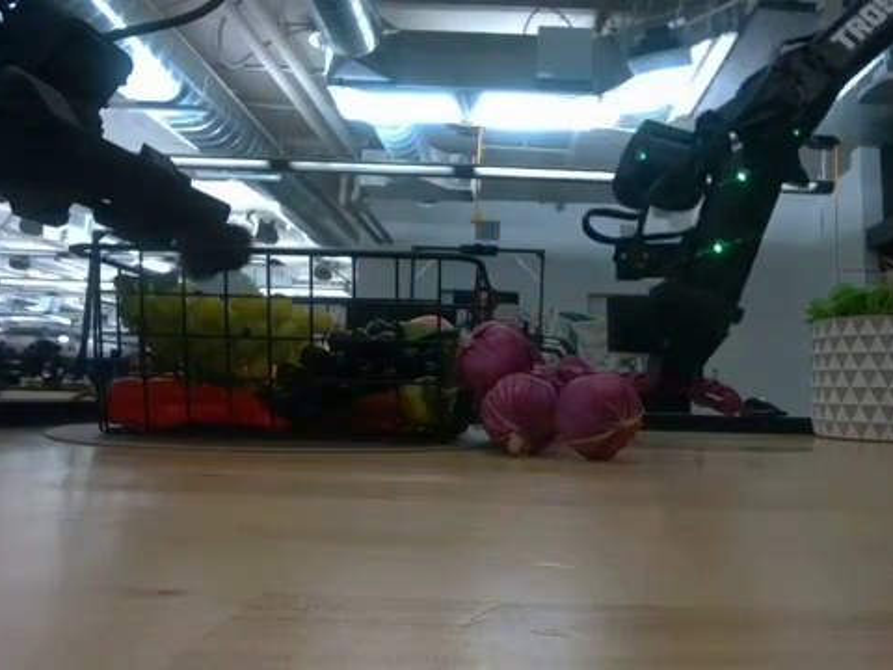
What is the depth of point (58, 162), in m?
0.30
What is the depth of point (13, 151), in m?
0.29
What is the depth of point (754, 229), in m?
0.49
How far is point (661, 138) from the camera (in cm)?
52.4
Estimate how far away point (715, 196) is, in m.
0.49
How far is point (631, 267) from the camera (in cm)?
50.3
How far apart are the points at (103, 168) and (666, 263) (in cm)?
38.6
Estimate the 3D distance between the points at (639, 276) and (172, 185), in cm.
34.9
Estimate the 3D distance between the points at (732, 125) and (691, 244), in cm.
9.7
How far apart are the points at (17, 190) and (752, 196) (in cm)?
46.2
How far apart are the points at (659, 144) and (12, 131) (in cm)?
42.6
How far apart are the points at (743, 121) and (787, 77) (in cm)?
4.7
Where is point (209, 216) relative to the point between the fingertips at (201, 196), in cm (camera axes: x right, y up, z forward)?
-0.8, -0.7, 2.3
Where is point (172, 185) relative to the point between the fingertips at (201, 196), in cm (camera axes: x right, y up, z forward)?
-0.1, 0.0, -2.6
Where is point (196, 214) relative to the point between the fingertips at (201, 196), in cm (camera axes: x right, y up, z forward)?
-1.6, -0.5, 2.4
